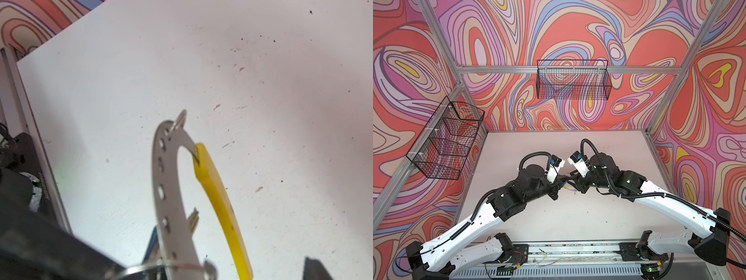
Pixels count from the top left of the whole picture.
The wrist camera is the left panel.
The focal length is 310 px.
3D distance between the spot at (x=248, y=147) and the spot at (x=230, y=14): 22.0 cm
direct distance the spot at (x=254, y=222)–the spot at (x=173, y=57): 26.5 cm
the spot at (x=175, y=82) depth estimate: 46.3 cm
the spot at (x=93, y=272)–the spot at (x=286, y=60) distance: 39.8 cm
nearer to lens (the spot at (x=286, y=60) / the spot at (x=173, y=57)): the spot at (x=286, y=60)
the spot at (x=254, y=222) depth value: 35.1 cm
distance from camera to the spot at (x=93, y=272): 7.0 cm
